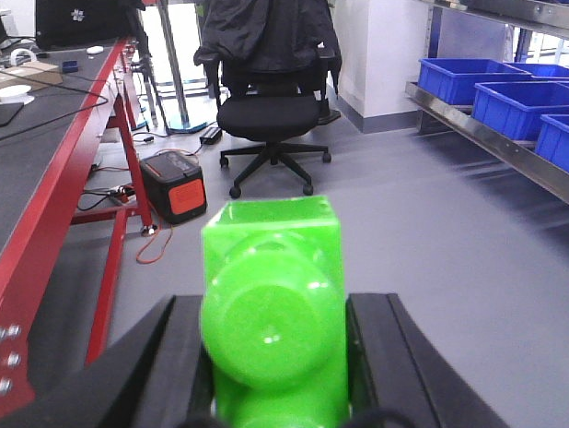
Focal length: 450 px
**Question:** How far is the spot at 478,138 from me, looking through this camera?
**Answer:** Close to 209.2 cm.

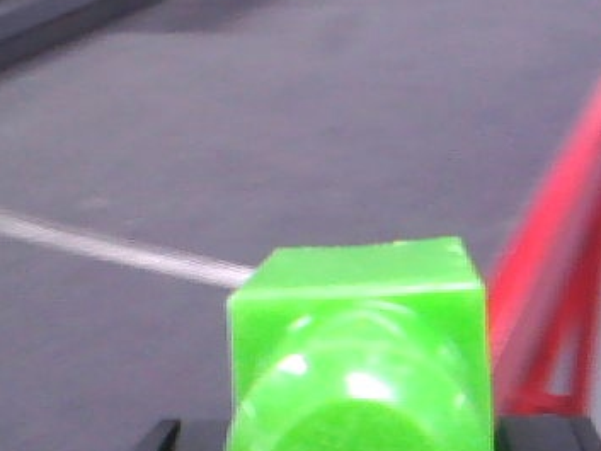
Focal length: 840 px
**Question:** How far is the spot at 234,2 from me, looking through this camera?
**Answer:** Close to 155.5 cm.

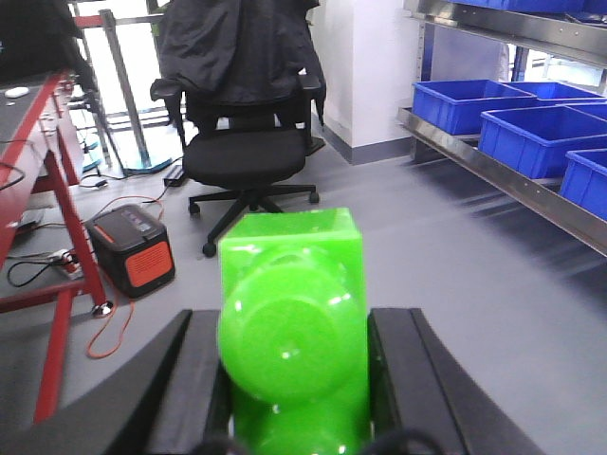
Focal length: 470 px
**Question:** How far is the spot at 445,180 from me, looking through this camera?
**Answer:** Close to 246.0 cm.

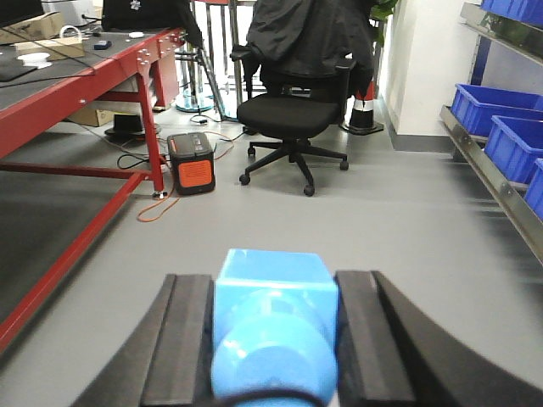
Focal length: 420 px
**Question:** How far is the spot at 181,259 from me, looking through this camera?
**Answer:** Close to 182.4 cm.

